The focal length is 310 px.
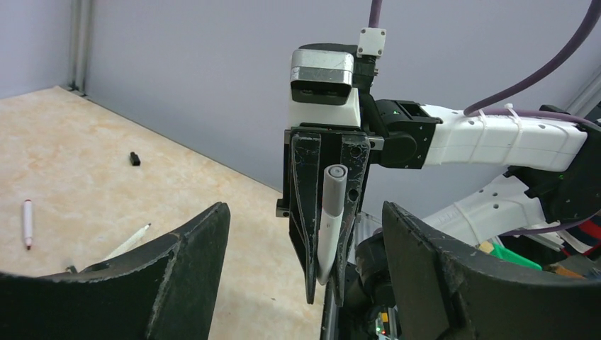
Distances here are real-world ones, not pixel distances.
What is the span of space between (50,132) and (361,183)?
24.30 inches

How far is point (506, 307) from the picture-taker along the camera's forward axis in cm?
5.6

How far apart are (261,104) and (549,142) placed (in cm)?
55.2

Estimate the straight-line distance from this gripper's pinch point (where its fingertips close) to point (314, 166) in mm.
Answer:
87

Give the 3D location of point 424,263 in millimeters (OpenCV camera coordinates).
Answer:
(37, 29, 94)

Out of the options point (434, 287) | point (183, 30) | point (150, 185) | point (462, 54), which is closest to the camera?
point (434, 287)

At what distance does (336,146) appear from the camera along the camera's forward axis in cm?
23.7

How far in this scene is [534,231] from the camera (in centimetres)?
40.3

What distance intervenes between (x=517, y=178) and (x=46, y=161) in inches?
28.43

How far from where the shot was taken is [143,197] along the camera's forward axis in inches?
21.00

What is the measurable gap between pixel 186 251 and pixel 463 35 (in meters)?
0.672

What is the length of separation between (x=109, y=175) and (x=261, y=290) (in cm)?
33.7

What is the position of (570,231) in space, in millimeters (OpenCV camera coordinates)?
(1089, 252, 1246)

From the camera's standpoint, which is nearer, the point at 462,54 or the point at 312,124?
the point at 312,124

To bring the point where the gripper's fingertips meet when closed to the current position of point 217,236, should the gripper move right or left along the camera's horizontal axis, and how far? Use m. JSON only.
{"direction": "left", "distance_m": 0.036}

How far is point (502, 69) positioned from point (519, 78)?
0.040 meters

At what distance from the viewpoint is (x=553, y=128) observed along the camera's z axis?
1.110 ft

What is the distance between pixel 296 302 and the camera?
495mm

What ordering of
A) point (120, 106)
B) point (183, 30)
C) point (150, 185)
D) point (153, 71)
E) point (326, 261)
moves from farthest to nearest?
point (120, 106) → point (153, 71) → point (183, 30) → point (150, 185) → point (326, 261)

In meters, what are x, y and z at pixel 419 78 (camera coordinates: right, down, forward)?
(0.240, -0.191, 0.641)

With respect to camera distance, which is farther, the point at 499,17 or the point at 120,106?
the point at 120,106

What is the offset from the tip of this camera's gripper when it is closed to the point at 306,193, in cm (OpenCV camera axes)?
(0.1, -0.1, 8.4)

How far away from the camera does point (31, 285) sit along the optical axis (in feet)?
0.139

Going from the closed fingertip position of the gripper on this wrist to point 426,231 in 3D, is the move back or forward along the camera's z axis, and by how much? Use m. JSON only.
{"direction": "back", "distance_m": 0.046}

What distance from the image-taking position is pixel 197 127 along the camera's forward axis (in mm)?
775

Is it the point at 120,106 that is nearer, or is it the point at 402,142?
the point at 402,142

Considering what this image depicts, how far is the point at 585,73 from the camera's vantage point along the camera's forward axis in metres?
0.596
